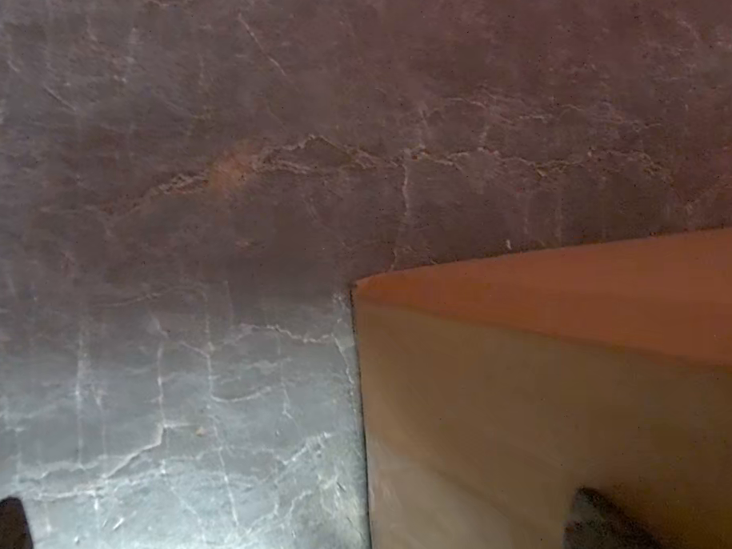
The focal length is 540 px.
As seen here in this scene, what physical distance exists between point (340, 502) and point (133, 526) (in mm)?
64

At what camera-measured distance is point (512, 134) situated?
210 millimetres

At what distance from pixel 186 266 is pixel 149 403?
3.8 cm

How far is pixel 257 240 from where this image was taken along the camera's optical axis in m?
0.164

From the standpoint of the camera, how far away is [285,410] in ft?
0.564

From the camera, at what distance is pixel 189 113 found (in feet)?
0.499

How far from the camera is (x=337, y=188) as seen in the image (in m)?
0.176

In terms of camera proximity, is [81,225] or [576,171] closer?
[81,225]

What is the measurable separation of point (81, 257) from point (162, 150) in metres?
0.036

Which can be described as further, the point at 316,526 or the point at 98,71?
the point at 316,526

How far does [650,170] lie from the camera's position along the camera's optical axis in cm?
24.6

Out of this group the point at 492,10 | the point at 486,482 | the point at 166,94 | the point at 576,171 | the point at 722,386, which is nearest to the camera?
the point at 722,386

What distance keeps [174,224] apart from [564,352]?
107mm

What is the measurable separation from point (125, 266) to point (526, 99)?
158 millimetres

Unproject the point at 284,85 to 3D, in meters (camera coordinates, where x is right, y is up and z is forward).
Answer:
(-0.027, 0.057, 0.166)

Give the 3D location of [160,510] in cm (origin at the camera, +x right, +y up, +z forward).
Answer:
(-5.9, -6.2, 15.5)

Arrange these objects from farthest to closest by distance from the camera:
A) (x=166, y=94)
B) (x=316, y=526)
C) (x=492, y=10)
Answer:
(x=492, y=10) → (x=316, y=526) → (x=166, y=94)

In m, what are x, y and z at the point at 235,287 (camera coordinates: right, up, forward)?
(-0.040, -0.003, 0.162)

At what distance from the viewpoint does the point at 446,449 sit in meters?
0.141

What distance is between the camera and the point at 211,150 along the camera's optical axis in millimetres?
156

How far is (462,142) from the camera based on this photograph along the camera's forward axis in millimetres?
199

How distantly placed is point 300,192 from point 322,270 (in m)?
0.025

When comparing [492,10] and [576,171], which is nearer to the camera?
[492,10]
